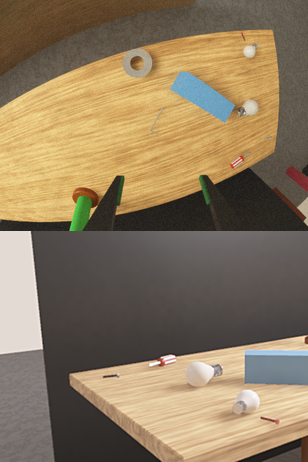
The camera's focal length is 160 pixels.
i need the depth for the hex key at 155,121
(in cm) 39.2 centimetres
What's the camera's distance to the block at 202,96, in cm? 32.9 centimetres
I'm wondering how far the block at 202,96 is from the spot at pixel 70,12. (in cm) 62.2 centimetres
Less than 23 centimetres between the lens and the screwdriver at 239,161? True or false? False
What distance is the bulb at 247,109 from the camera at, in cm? 38.7 centimetres
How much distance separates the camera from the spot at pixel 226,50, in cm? 36.5 centimetres
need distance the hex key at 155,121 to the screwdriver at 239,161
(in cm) 33.5 centimetres
